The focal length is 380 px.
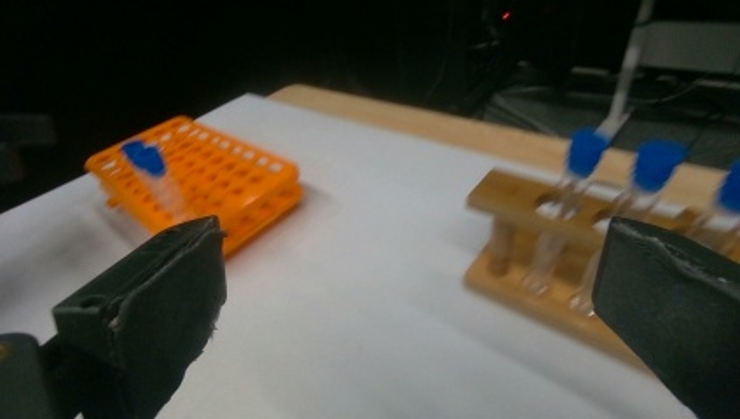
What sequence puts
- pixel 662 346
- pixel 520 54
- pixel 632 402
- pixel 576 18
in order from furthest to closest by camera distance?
pixel 520 54, pixel 576 18, pixel 632 402, pixel 662 346

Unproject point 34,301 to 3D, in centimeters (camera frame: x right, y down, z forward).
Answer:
(-29.4, 8.1, 33.0)

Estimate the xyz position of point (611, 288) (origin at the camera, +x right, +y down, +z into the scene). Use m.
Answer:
(0.052, 0.017, 0.082)

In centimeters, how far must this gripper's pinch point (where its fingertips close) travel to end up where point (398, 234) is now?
21.6

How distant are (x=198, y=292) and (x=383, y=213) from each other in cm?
28.3

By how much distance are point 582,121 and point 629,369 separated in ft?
5.355

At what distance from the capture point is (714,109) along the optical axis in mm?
1495

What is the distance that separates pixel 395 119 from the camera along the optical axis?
0.540m

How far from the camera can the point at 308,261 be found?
0.319 meters

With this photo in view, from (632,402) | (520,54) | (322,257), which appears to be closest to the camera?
(632,402)

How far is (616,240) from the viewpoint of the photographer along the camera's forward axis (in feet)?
0.262

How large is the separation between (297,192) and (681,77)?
200.1 centimetres

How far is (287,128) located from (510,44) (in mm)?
1718

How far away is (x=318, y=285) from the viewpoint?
11.70 inches

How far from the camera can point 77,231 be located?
40.4cm

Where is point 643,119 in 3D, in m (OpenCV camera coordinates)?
(1.100, -0.360, 1.513)

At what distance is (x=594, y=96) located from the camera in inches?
68.31

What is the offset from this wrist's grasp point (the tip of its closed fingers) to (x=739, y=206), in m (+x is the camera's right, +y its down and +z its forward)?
(0.138, -0.007, 0.038)

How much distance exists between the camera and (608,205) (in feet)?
0.646

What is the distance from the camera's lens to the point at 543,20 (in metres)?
1.624

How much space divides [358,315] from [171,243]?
213 millimetres

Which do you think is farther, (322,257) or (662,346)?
(322,257)

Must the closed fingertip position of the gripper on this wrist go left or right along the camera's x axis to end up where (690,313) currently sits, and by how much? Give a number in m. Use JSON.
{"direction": "right", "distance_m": 0.046}

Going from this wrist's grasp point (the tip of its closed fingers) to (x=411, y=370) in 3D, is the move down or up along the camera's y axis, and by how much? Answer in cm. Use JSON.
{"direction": "down", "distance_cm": 9.3}

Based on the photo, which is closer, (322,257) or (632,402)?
(632,402)

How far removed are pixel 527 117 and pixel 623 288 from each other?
177.6 cm
